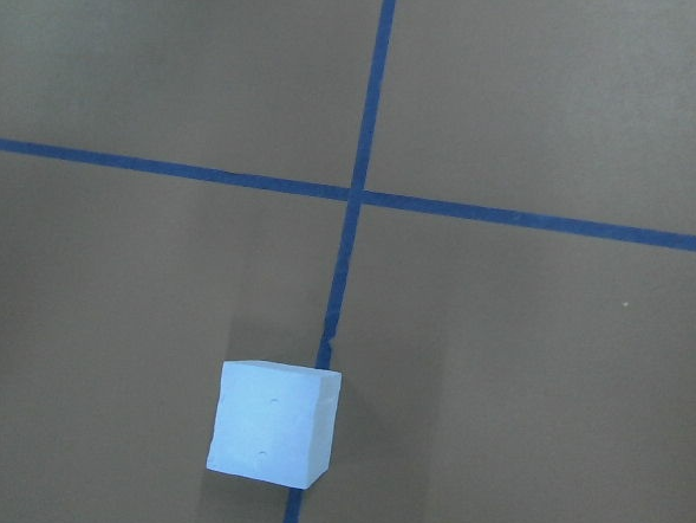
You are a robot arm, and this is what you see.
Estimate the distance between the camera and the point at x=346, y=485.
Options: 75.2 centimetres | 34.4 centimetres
34.4 centimetres
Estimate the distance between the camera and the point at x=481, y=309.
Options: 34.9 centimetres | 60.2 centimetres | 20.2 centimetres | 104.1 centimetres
34.9 centimetres
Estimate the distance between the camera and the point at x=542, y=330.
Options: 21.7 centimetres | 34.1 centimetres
34.1 centimetres
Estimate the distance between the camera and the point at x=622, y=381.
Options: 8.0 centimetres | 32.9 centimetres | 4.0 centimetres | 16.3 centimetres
32.9 centimetres
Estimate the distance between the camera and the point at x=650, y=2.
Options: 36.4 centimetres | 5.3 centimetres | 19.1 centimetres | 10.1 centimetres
36.4 centimetres
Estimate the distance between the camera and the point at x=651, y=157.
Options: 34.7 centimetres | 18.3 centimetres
34.7 centimetres
